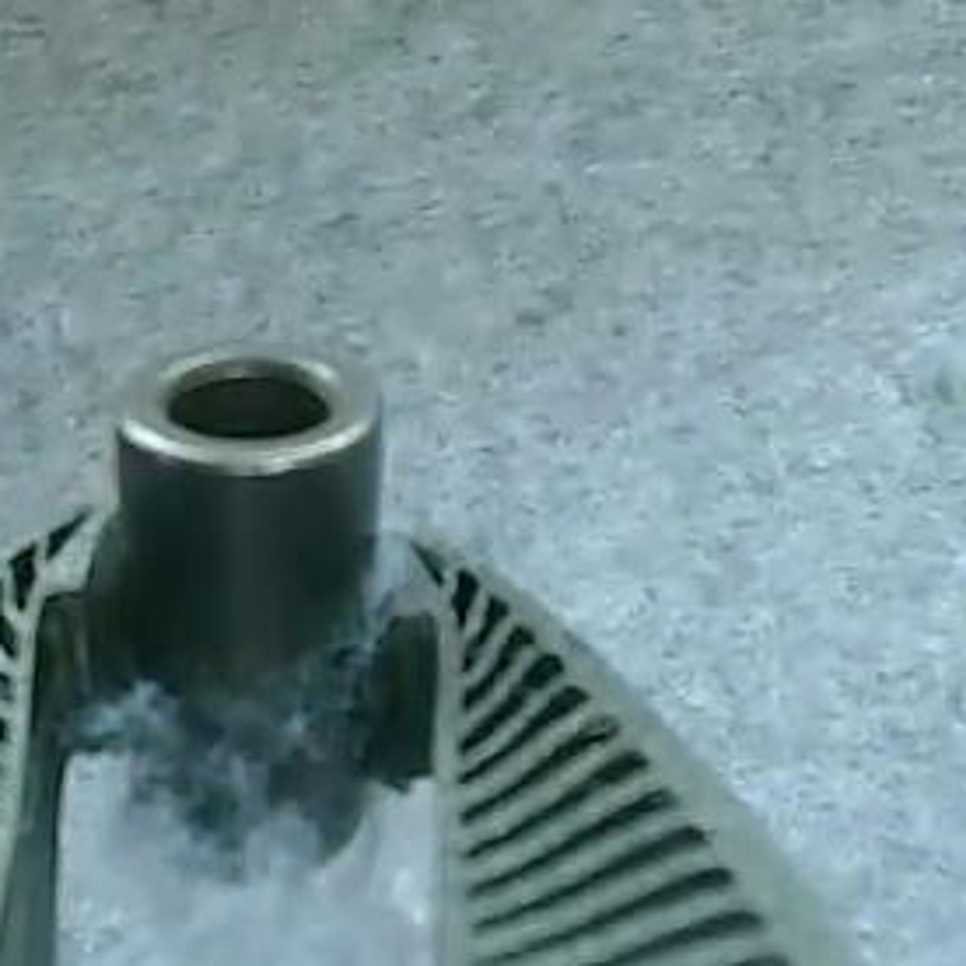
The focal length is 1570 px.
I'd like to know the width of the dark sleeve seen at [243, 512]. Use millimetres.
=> 18 millimetres
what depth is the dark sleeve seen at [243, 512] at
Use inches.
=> 4.0 inches
